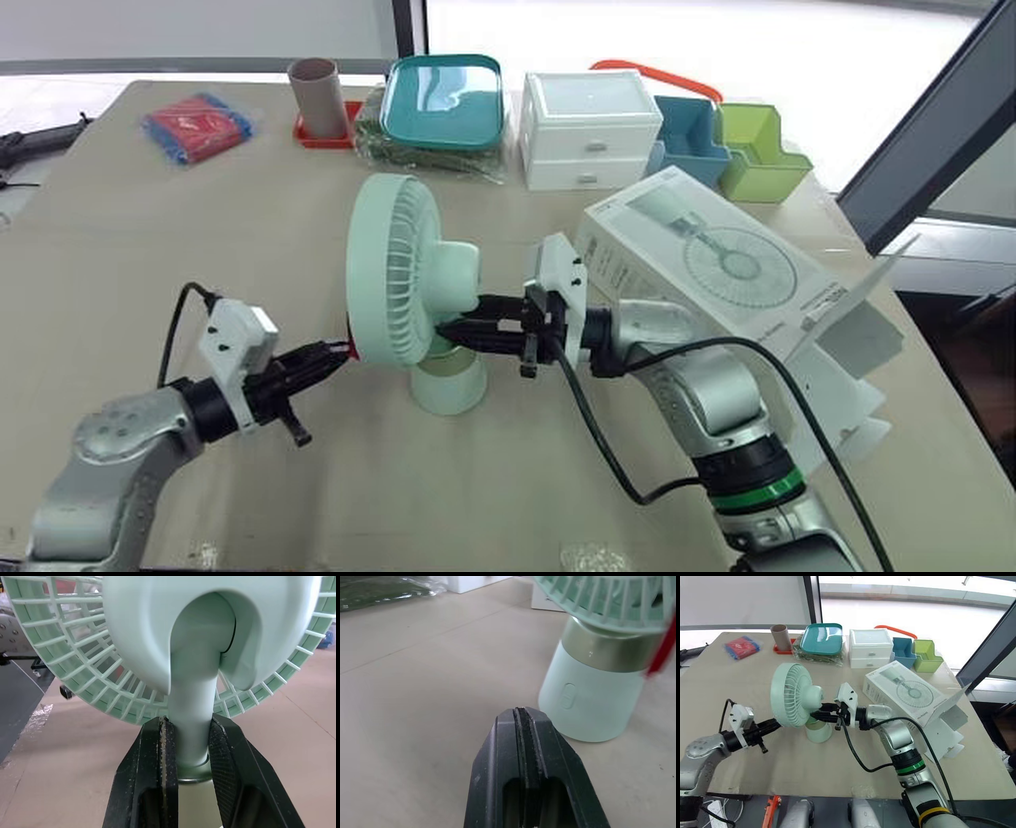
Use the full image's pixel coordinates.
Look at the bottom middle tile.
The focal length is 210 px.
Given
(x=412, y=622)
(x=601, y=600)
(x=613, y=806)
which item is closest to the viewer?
(x=601, y=600)

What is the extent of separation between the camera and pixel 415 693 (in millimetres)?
194

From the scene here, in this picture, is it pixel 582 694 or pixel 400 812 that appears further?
pixel 582 694

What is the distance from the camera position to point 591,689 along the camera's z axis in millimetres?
145

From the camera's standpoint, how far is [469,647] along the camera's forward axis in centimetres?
25.7

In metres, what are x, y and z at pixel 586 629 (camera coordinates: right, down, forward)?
(0.051, -0.046, 0.132)

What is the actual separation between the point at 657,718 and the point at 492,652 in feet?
0.599

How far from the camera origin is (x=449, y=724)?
16.9cm

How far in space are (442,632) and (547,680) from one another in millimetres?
179

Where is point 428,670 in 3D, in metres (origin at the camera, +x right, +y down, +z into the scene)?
(-0.084, -0.034, 0.220)

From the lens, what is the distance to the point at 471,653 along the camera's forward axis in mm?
247

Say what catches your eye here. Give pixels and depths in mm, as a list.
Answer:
- small oval button (567,695): 156 mm

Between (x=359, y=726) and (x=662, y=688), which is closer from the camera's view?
(x=359, y=726)

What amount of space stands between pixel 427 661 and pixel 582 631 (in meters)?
0.170

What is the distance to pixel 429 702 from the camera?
0.186 meters

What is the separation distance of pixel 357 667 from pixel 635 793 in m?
0.278

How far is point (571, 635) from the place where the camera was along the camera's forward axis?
14.5 centimetres

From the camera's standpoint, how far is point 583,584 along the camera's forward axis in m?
0.101
